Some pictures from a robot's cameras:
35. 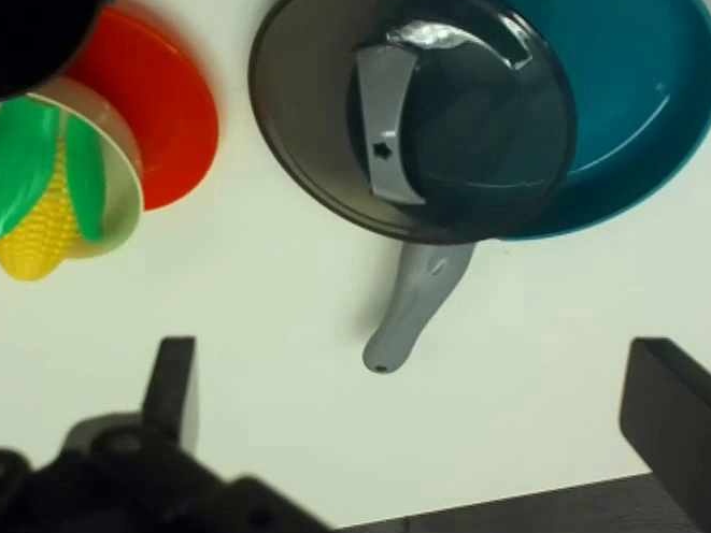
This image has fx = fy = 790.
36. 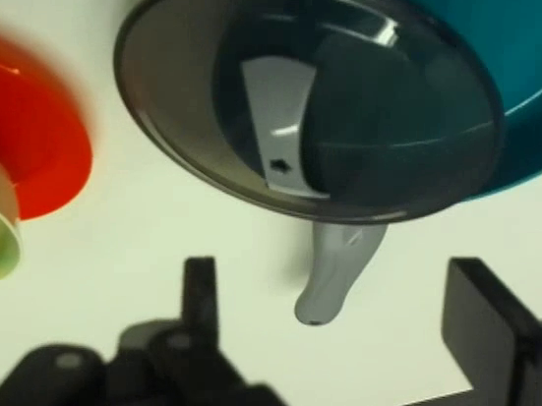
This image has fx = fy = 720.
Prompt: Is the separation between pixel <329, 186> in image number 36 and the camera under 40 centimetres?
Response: yes

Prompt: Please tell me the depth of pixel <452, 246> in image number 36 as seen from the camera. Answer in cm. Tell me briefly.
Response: It's roughly 31.8 centimetres from the lens.

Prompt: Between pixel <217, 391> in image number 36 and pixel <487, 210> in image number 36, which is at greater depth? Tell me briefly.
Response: It's pixel <487, 210> in image number 36.

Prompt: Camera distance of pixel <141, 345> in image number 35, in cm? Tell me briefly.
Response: Its depth is about 40.2 centimetres.

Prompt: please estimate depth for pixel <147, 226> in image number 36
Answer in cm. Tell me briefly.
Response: It's about 30.2 centimetres away.

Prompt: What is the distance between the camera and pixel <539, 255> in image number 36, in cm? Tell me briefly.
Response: Depth: 32.4 centimetres.

